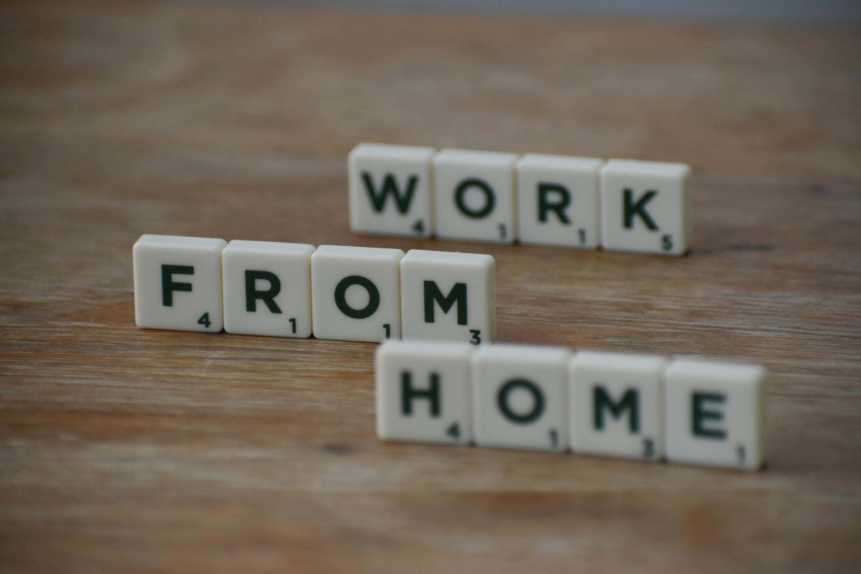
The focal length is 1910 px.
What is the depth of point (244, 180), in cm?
51.3
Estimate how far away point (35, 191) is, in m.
0.508
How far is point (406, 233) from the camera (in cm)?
47.6
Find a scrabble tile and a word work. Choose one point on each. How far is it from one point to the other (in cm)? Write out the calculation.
Scrabble tile: pixel (715, 414), depth ≈ 34.9 cm
Word work: pixel (520, 198), depth ≈ 46.4 cm
Difference in the image plane ≈ 5.4 cm
Depth difference = 46.4 − 34.9 = 11.5 cm
Total distance = √(difference in the image plane² + depth difference²) = √(5.4² + 11.5²) = 12.7 cm
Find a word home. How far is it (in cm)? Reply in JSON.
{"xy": [571, 403], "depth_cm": 35.5}
